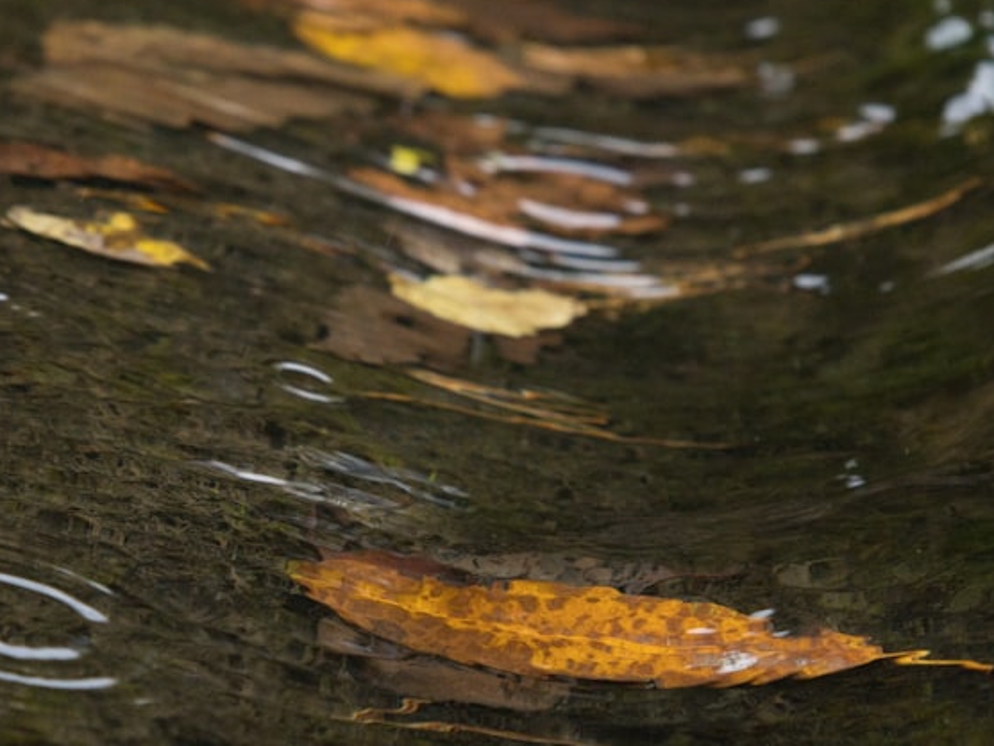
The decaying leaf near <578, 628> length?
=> roughly 4.2 inches
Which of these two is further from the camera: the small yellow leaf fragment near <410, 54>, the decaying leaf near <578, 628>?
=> the small yellow leaf fragment
